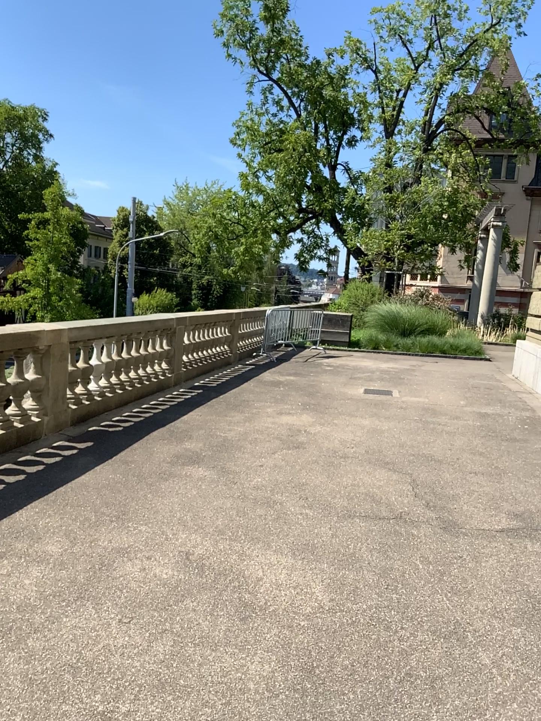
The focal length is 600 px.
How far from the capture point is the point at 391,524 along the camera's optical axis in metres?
3.93

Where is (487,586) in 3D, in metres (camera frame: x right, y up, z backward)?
(1.15, -1.23, -3.17)

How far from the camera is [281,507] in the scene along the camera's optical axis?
4309 mm

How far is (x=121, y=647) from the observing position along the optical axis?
2.56 meters

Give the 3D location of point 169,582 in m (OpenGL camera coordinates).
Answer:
(-0.53, -1.21, -3.16)

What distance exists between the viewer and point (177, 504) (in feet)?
14.0

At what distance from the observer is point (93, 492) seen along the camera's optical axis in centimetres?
424

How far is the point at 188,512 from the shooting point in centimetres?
414

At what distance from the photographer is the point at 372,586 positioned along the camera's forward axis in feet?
10.3

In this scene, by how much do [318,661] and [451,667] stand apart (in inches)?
22.2

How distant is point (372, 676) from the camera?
2432mm

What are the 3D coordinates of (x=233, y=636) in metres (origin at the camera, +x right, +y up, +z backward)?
(-0.16, -1.26, -2.67)

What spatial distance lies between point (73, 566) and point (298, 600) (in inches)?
48.8

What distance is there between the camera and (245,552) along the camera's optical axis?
357 centimetres

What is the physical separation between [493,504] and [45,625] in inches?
117
